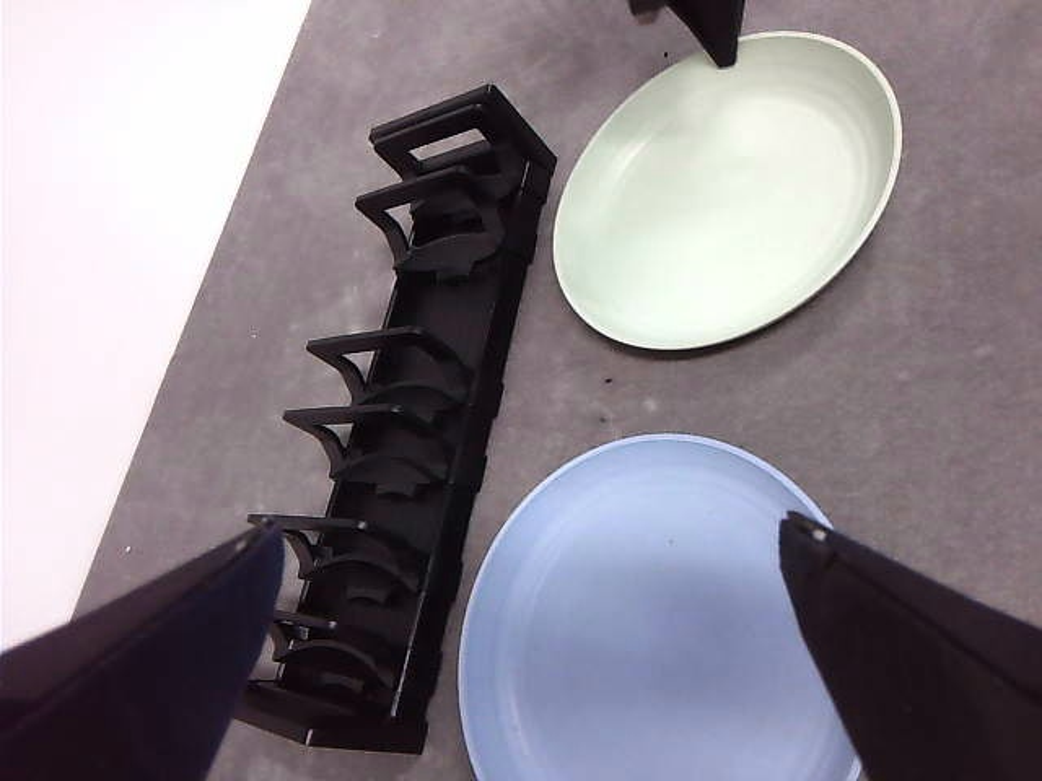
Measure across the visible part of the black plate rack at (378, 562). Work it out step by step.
Physical size ≈ 39.1 cm
Opposite edges: (311, 745), (458, 96)
Size in the image = √((458 - 311)² + (745 - 96)²) = 665 px
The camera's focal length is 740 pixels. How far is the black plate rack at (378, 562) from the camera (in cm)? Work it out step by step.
Distance = focal length · physical size / size in the image = 740 · 39.1 / 665 = 43.5 cm
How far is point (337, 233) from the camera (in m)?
0.665
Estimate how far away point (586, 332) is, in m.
0.454
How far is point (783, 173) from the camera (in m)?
0.415
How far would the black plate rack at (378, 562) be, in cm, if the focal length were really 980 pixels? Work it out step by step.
Distance = focal length · physical size / size in the image = 980 · 39.1 / 665 = 57.6 cm
